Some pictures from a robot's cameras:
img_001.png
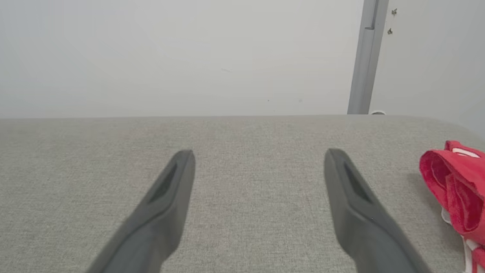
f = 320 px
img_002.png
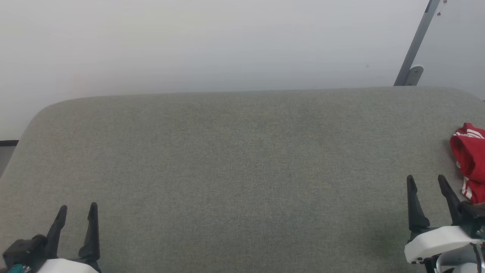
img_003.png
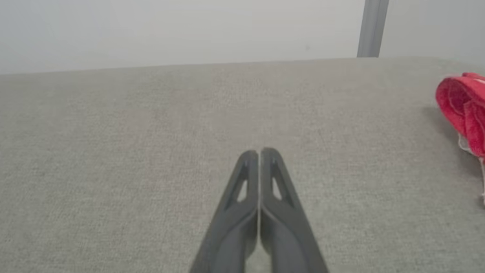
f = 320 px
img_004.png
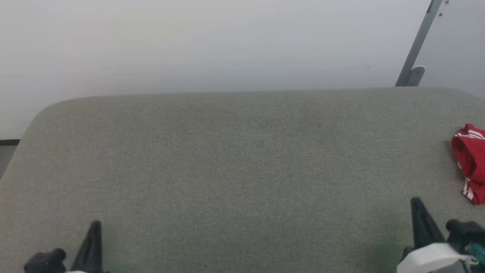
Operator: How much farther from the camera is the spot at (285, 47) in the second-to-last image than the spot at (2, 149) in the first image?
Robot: 227 mm
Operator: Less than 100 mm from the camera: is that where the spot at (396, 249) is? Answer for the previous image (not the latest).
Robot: No
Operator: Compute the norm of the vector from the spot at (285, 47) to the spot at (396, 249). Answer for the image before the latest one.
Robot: 507 mm
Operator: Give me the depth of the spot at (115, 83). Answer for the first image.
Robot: 632 mm
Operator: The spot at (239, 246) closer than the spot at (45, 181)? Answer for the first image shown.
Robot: Yes
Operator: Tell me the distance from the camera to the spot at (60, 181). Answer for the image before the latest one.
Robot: 263 mm
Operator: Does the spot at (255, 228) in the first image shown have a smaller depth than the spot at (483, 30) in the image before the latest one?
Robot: Yes
